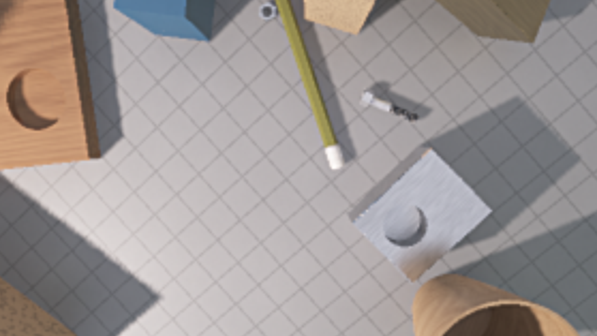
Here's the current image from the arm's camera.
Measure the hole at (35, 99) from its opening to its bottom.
1.0 centimetres
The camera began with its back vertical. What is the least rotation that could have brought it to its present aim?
87°
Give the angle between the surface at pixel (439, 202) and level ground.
0°
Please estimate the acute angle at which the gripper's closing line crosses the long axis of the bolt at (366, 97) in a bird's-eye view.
24°
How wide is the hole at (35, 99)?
3.9 centimetres
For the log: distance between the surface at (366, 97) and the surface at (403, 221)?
8.0 centimetres
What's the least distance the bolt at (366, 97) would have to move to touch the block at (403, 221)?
1.4 centimetres
